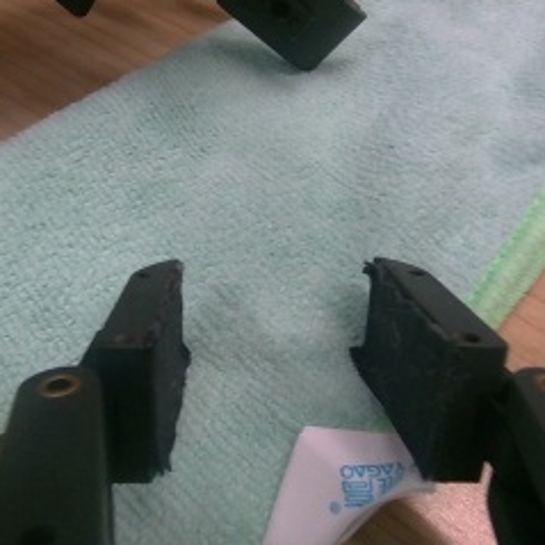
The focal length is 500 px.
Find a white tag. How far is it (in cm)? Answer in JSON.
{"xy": [350, 470], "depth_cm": 8.2}
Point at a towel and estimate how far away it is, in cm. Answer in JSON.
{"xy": [432, 153], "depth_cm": 12.3}
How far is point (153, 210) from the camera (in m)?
0.120
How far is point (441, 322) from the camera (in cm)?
7.2
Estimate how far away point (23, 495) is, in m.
0.049
